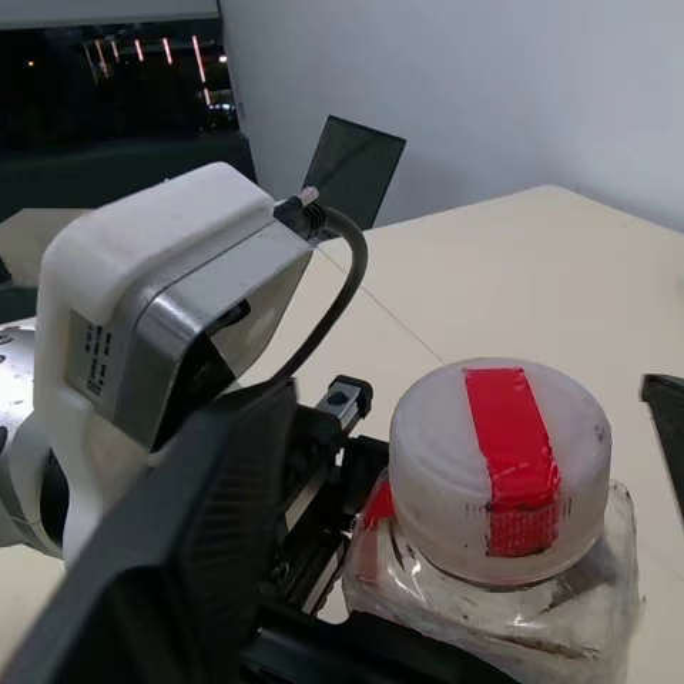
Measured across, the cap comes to 3.1 centimeters.
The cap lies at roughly 7.5 centimeters from the camera.
